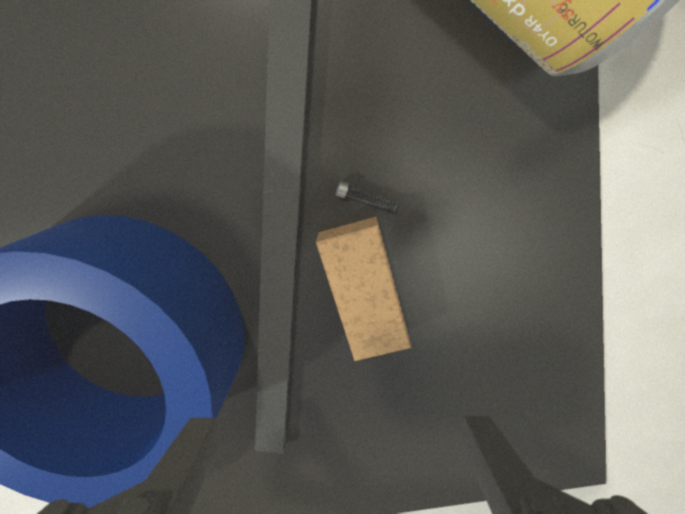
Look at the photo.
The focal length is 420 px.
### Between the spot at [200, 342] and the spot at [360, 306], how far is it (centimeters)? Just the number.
6.3

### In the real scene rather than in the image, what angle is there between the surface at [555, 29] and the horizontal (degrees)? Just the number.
62

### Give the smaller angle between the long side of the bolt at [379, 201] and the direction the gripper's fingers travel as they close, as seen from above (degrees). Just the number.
18

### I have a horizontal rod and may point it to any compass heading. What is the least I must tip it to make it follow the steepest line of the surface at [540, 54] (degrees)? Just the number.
86

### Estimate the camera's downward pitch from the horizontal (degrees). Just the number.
70

